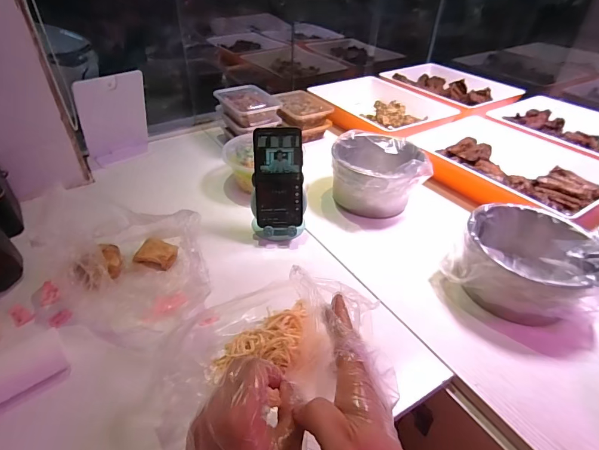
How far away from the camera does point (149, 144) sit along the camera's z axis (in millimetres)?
941

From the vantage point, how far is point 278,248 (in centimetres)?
62.8

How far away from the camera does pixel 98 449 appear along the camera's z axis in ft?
1.22

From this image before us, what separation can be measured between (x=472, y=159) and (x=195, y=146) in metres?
0.66

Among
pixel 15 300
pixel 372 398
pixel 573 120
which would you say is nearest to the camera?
pixel 372 398

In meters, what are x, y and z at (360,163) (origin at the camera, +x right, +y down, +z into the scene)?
(0.126, -0.129, 0.780)

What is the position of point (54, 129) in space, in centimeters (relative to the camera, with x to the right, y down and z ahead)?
(-49.1, -19.0, 70.8)

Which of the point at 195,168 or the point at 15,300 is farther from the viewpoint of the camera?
the point at 195,168

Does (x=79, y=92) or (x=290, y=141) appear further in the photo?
(x=79, y=92)

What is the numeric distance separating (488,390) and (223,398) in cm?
33.8

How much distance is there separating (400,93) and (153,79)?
2.881 feet

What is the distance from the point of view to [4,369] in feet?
1.33

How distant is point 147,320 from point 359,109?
890 mm

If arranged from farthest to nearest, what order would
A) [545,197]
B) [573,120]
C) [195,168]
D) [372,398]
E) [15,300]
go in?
[573,120]
[195,168]
[545,197]
[15,300]
[372,398]

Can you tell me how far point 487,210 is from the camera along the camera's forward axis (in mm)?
584

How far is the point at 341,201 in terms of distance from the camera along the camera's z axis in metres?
0.72

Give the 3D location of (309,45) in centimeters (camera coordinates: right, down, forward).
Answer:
(3.7, -74.7, 153.6)

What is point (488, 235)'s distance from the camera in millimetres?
598

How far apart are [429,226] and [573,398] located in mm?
327

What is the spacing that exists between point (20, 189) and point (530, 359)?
0.92 m

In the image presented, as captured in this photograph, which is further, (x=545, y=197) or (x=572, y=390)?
(x=545, y=197)

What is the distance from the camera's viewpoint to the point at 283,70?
1.38 metres

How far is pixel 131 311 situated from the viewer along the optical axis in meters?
0.51
